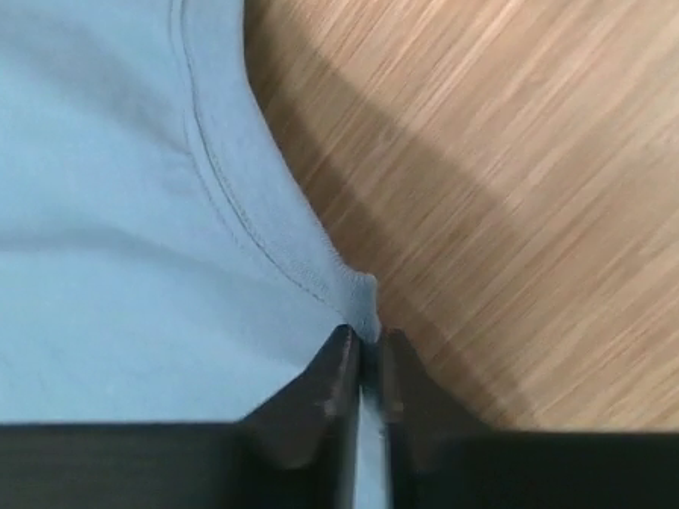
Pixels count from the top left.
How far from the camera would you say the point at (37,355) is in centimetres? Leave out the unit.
31.2
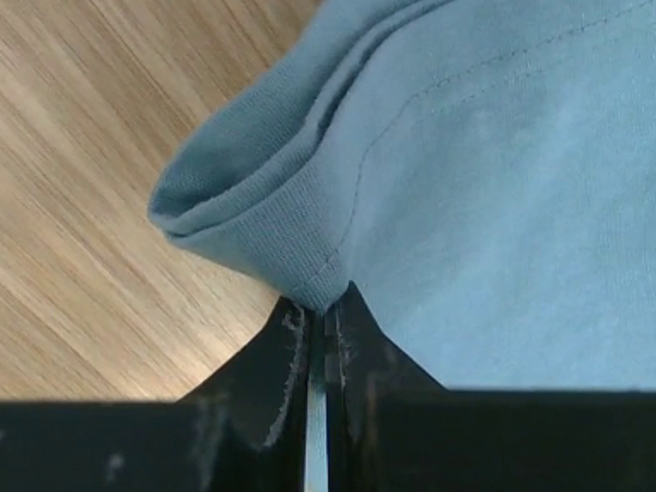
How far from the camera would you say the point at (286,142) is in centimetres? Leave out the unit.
14.1
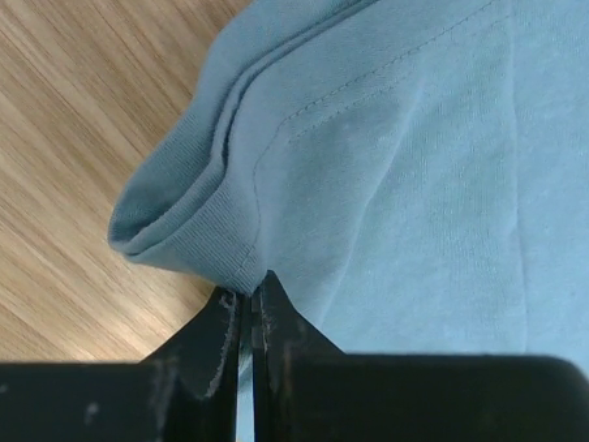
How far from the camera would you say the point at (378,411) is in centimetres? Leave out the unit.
3.3
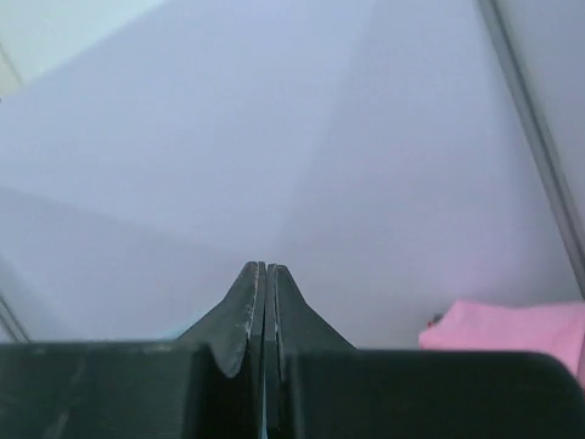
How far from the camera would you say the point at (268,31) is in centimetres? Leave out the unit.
84.9
